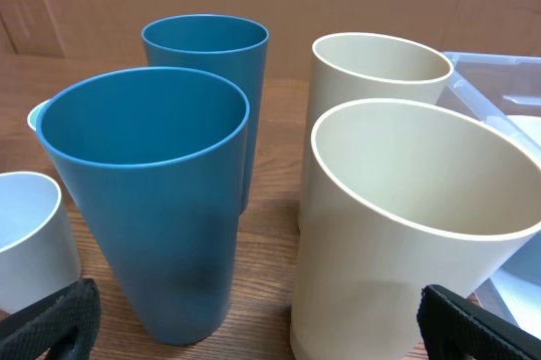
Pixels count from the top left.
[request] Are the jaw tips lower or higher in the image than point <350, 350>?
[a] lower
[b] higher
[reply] b
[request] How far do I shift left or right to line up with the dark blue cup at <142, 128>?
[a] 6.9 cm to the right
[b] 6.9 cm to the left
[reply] b
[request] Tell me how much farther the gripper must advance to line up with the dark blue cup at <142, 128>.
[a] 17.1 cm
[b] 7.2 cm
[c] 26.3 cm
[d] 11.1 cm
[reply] d
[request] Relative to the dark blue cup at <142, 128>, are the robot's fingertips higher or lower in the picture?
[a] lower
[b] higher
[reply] a
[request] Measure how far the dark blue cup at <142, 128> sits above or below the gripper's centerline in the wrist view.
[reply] 1.7 cm up
